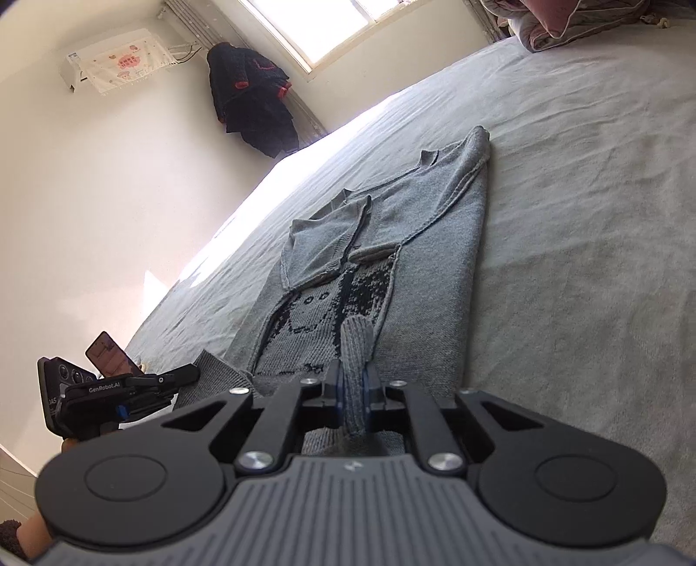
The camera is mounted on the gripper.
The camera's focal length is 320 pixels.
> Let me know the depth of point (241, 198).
about 225.6 cm
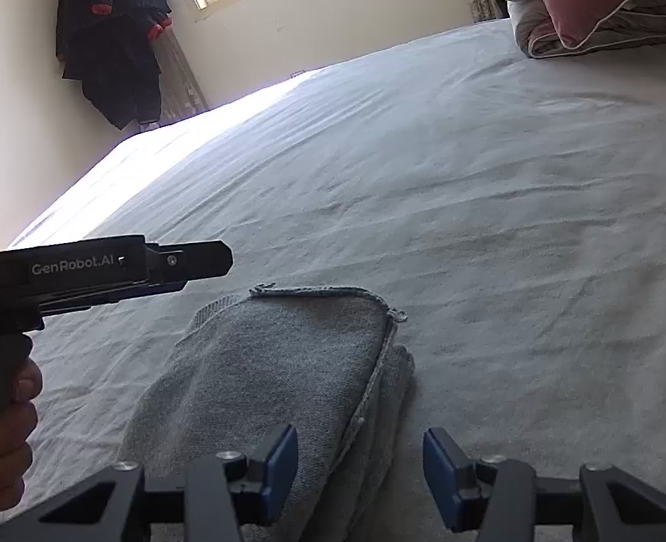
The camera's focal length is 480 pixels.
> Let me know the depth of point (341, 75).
about 118.2 cm
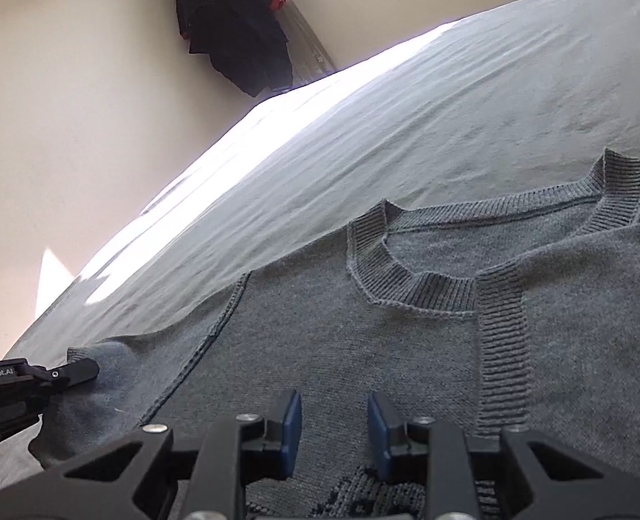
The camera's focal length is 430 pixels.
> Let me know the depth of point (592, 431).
about 9.6 cm
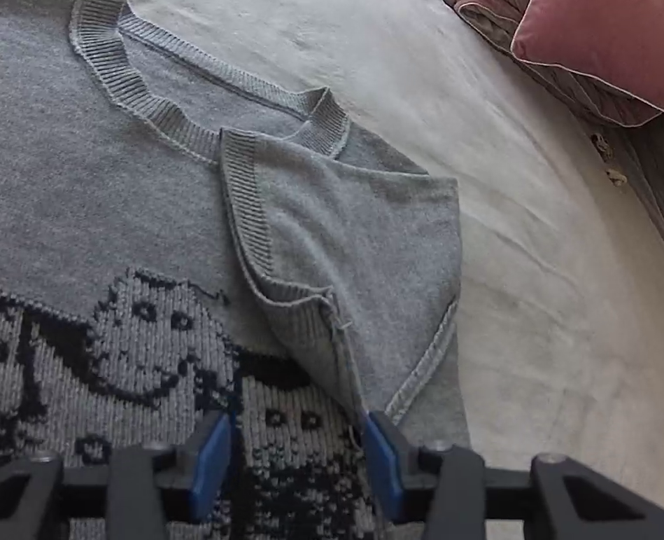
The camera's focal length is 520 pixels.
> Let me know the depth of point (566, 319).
about 41.6 cm
